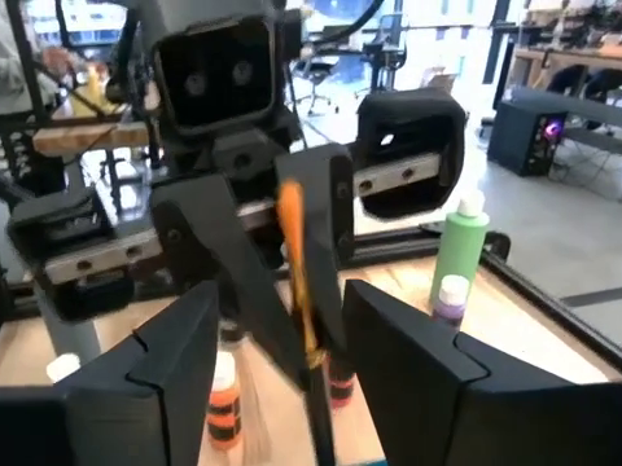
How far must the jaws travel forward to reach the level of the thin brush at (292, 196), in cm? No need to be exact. 4 centimeters forward.
